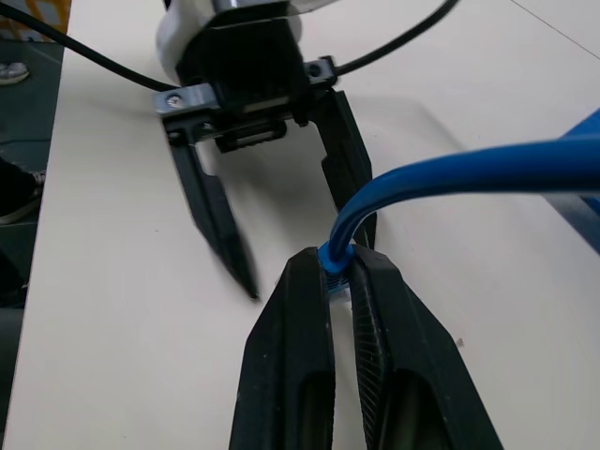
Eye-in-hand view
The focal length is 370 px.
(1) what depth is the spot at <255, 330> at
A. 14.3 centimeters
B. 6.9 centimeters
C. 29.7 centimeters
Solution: B
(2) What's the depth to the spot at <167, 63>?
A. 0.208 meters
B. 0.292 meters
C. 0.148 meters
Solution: C
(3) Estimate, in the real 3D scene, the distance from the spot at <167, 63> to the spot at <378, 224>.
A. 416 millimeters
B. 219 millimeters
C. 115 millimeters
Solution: C
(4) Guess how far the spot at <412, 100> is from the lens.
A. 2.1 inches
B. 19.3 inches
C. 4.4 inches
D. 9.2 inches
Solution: D
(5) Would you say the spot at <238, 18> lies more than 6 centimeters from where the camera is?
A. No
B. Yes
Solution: B
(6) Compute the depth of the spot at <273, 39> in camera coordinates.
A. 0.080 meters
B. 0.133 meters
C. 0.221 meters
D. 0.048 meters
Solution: B
